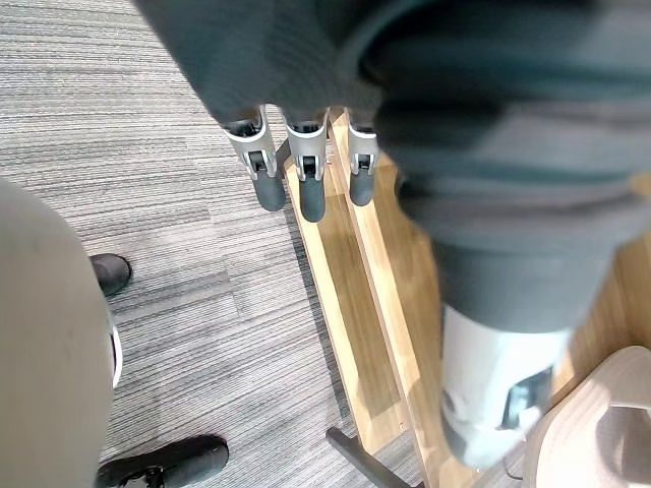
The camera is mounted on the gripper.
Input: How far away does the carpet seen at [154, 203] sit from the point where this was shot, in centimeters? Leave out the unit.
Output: 50.7
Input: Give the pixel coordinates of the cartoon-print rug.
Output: not in frame
